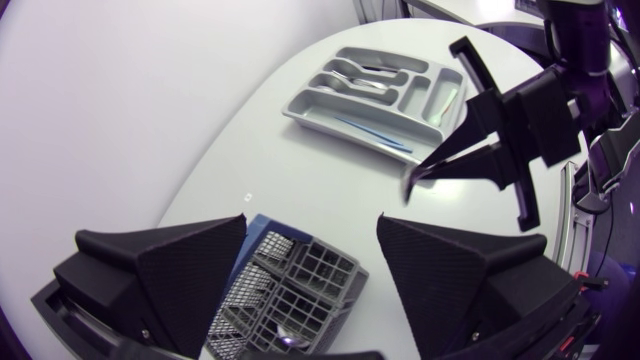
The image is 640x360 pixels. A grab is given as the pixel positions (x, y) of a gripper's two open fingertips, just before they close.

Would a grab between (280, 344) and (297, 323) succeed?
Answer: Yes

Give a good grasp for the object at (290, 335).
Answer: [[281, 348], [299, 325]]

